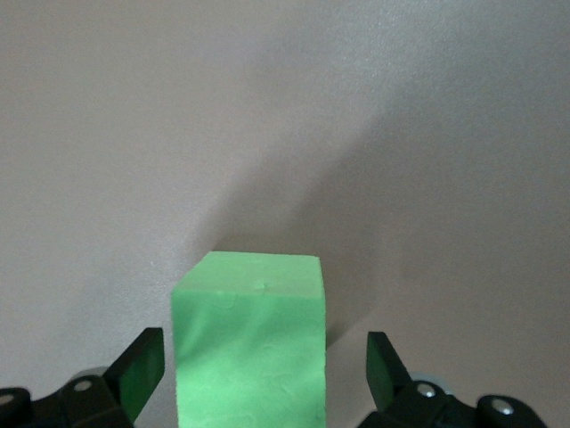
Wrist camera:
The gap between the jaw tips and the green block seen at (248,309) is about 43 millimetres.
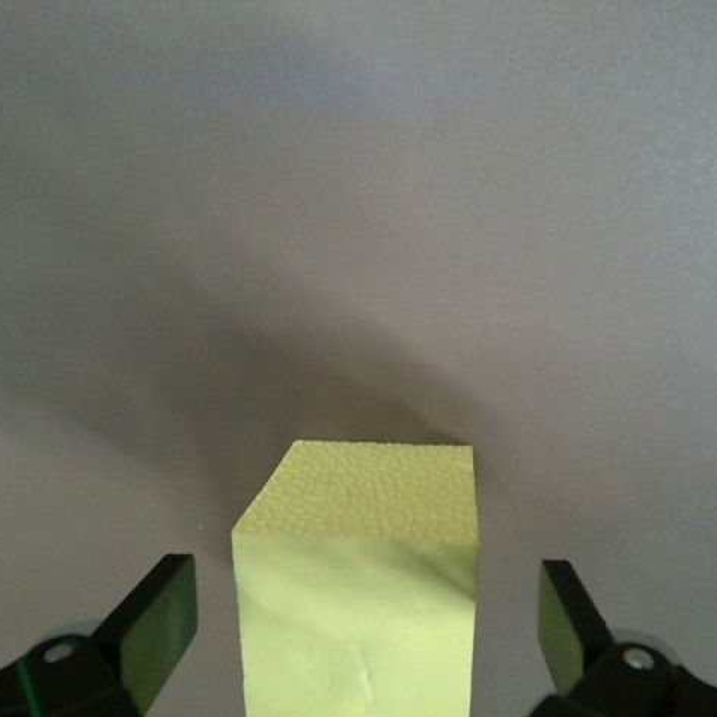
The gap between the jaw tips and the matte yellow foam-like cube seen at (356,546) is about 35 millimetres.
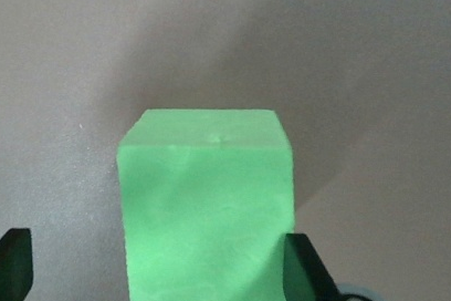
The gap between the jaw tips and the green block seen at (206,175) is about 43 millimetres.
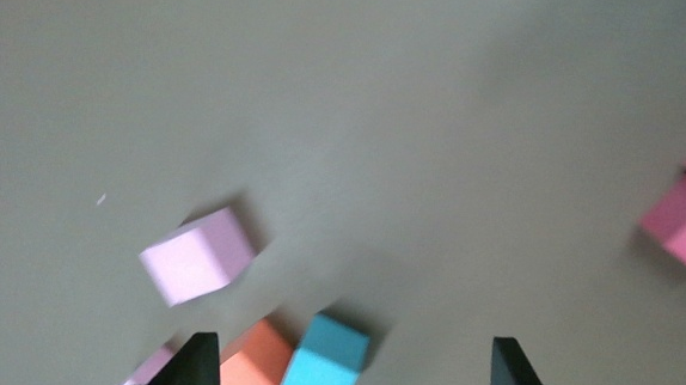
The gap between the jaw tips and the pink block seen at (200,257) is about 298 millimetres.
